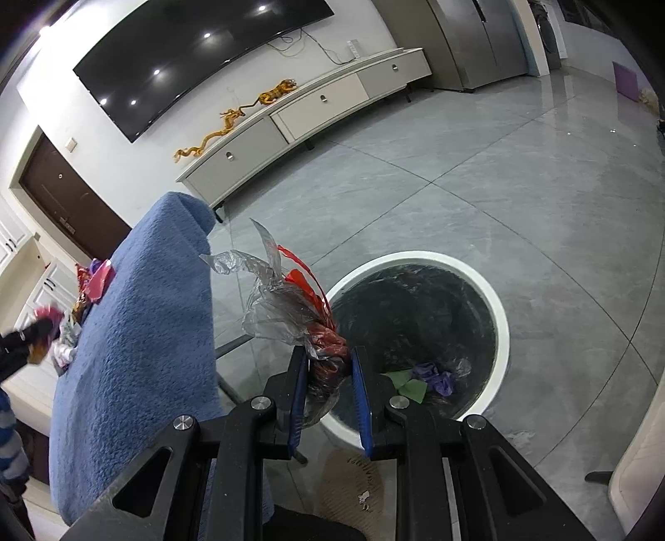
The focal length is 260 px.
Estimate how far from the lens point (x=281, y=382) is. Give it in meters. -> 0.089 m.
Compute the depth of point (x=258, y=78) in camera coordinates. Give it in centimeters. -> 127.1 cm.
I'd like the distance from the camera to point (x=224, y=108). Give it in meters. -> 1.310 m.
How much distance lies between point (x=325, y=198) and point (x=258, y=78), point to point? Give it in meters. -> 1.076 m.
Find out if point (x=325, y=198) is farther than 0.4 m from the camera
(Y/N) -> Y.
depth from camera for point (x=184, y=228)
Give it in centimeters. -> 40.9 cm.
